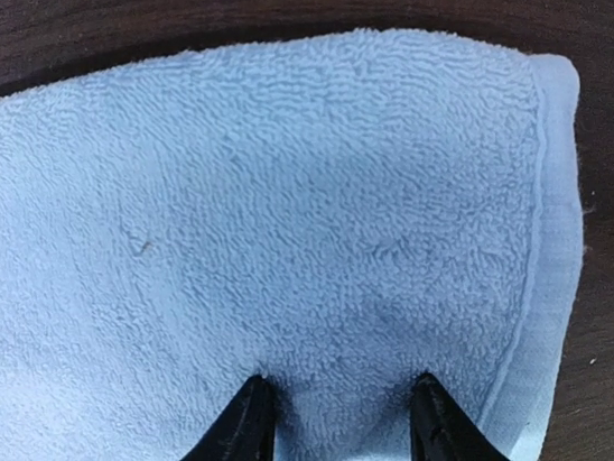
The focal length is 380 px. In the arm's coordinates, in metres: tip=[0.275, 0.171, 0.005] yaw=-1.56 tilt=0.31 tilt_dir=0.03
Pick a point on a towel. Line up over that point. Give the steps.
Towel: at (337, 217)
Going straight down, the gripper lands at: (341, 393)
Offset right in the picture ≈ 0.000 m
Offset up in the picture ≈ 0.048 m
Picture right, in the arm's axes = (cos(yaw), sin(yaw)) = (cos(-1.56), sin(-1.56)) = (0.011, -1.000)
Picture up, in the arm's axes = (-sin(yaw), cos(yaw)) = (1.000, 0.011)
Move = offset right · picture right + offset up · picture up = 0.000 · (0.011, -1.000) + 0.048 · (1.000, 0.011) = (0.048, 0.001) m
New position = tip + move = (0.275, 0.171) + (0.048, 0.001) = (0.323, 0.172) m
Distance to move = √(0.048² + 0.001²) = 0.048 m
Lined up before moving (within 0.02 m)? 0.048 ≥ 0.02, so no
